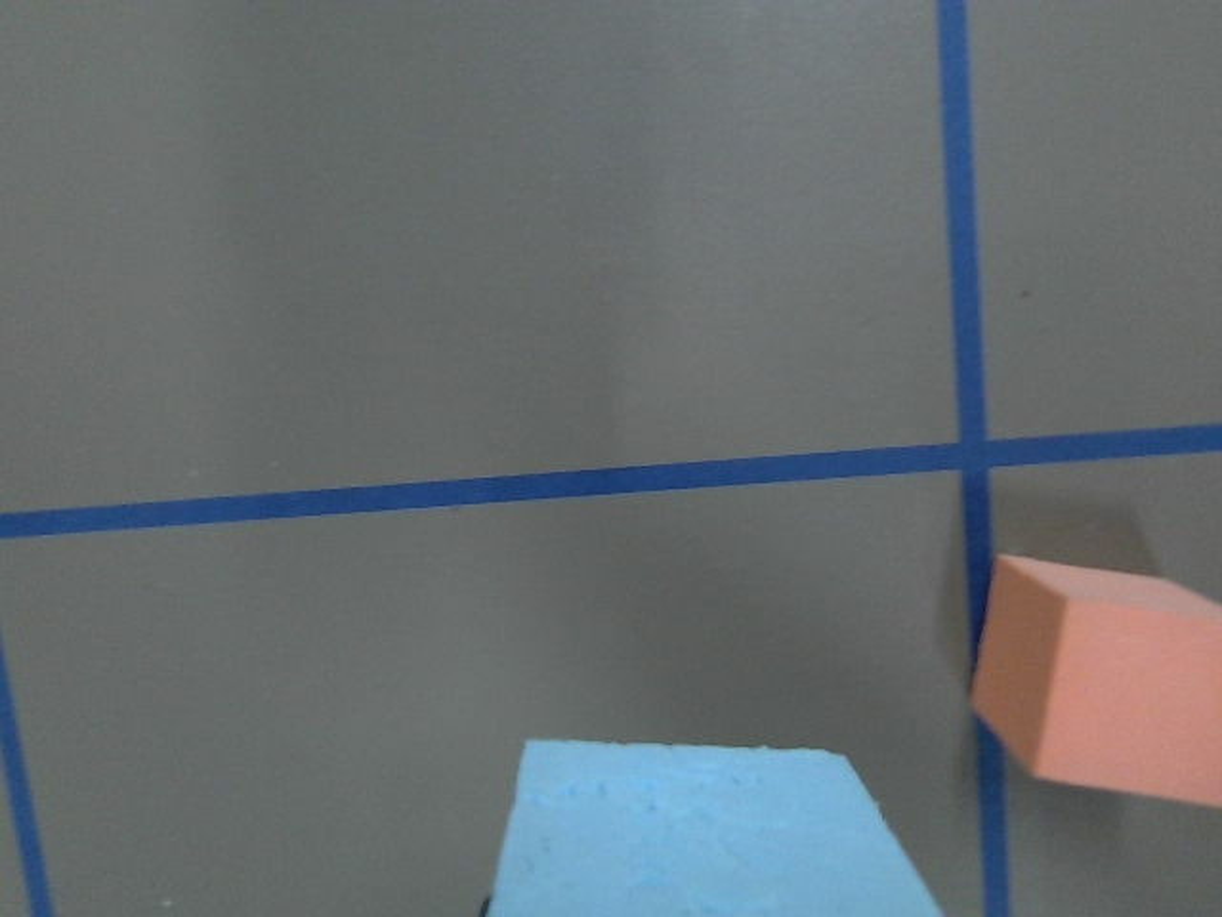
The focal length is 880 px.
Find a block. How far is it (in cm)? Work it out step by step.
Location: (621, 830)
Edges: (508, 829), (886, 829)
Size in the image = 886 - 508 = 378 px
True size ~ 4.7 cm
Depth = focal length * true size / size in the image = 880 * 4.7 / 378 = 10.9 cm
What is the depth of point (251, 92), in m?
0.32
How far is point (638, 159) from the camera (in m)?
0.32
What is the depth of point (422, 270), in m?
0.33
